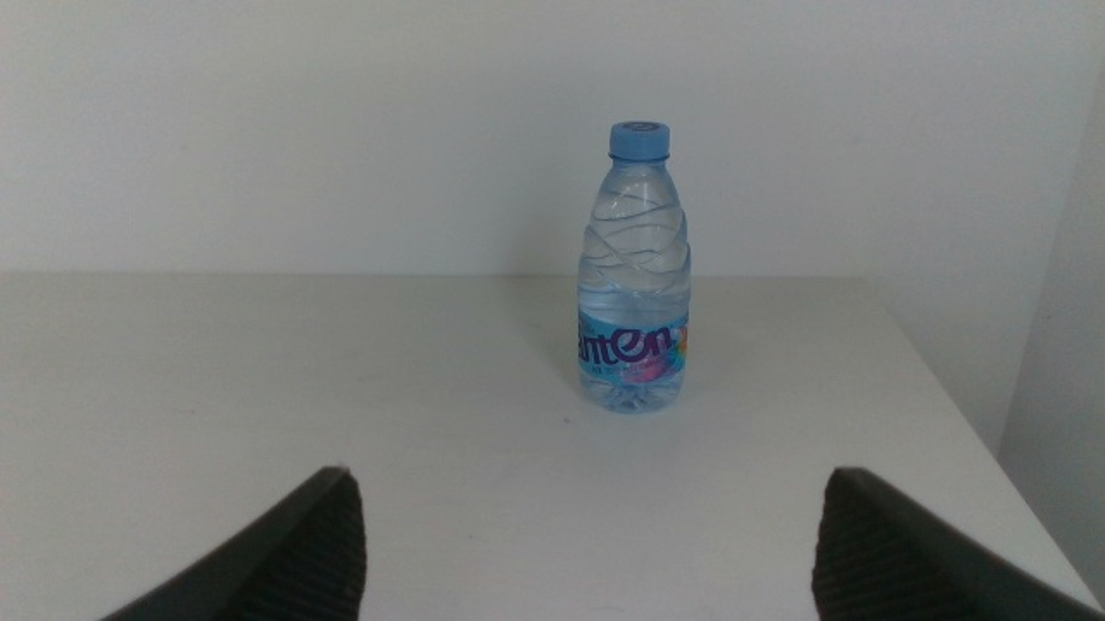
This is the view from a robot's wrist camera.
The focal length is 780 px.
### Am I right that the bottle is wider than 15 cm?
Nope.

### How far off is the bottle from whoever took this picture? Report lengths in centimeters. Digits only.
42.4

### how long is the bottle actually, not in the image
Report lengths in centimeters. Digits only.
16.5

